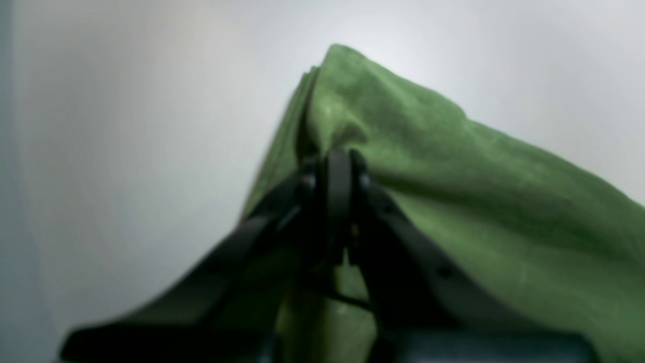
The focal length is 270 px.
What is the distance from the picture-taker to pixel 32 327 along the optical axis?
10.3 centimetres

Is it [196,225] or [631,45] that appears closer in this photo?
[196,225]

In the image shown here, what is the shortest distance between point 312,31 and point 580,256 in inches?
7.04

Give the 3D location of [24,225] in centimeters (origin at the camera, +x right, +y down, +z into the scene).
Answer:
(-12.3, 1.7, 10.8)

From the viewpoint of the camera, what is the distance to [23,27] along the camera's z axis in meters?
0.121

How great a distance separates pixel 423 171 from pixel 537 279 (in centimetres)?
7.8

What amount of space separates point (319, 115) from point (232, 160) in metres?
0.044

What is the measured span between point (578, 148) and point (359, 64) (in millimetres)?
131

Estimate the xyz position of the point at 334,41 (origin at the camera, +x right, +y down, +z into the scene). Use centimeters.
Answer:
(0.4, -7.3, 14.0)

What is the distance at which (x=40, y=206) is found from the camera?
4.34 inches

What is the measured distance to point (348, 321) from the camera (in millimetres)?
114

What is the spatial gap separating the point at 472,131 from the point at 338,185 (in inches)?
3.29

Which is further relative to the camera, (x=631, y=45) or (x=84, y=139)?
(x=631, y=45)

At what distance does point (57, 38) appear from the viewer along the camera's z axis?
4.81 inches

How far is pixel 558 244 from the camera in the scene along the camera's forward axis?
0.138 metres

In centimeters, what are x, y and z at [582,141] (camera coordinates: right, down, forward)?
(14.2, -2.4, 15.1)

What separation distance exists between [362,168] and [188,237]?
7.8 cm

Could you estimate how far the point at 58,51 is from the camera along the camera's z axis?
0.398 ft

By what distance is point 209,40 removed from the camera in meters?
0.131

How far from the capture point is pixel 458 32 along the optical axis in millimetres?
152
